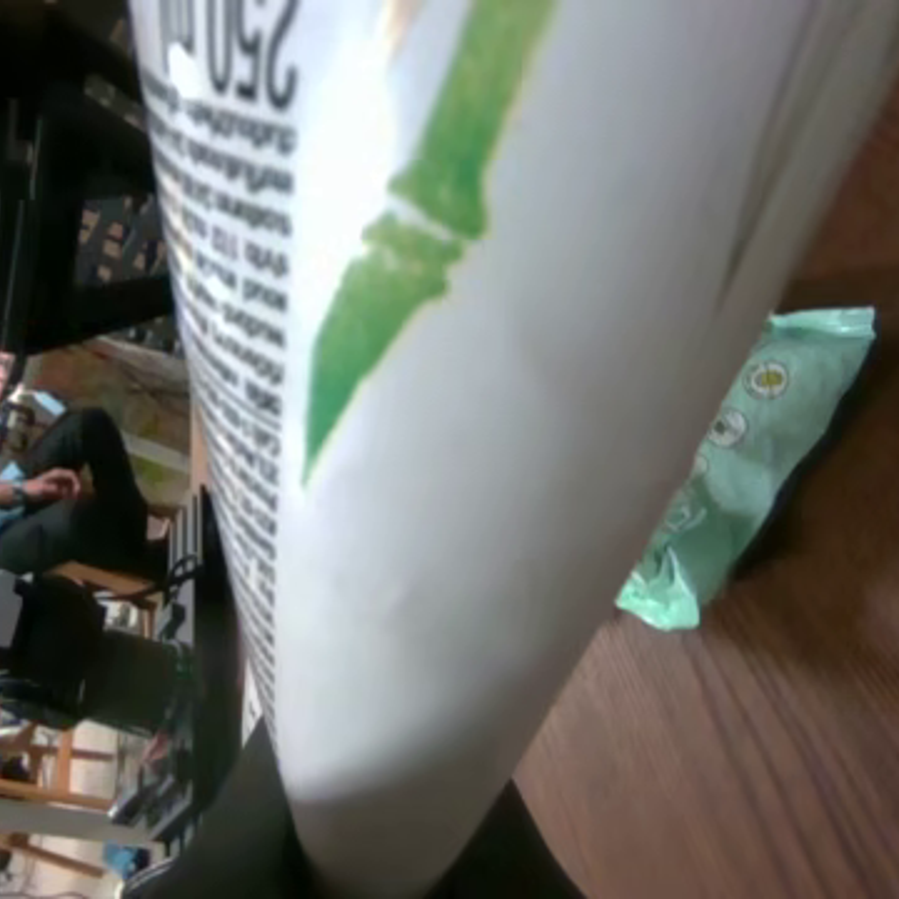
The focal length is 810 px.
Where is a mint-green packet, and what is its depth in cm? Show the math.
Pixel: (797, 375)
Edge pixels: (656, 625), (834, 310)
Size in pixels = √((834 - 656)² + (625 - 310)²) = 362 px
Real size ≈ 11.5 cm
Depth = focal length · real size / size in pixels = 810 · 11.5 / 362 = 25.7 cm
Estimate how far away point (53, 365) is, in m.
2.38
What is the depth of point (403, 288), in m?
0.04
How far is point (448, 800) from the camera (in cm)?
6.6
